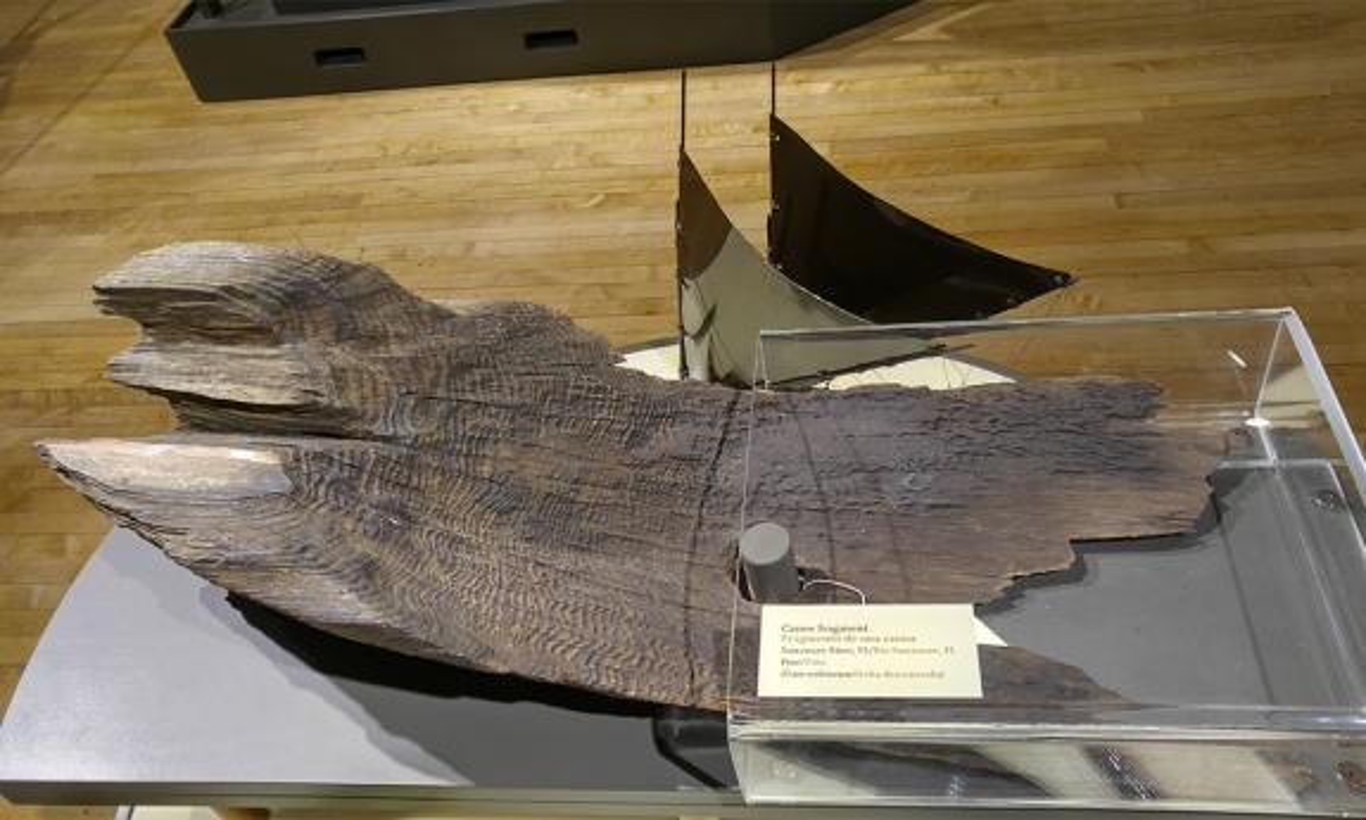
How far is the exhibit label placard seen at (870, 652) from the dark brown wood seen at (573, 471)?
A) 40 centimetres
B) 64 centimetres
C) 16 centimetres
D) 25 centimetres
D)
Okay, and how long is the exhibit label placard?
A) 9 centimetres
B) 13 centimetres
B)
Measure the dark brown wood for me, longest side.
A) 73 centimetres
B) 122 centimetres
A)
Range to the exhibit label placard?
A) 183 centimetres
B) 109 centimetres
B)
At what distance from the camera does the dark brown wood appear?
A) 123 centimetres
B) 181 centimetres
A)
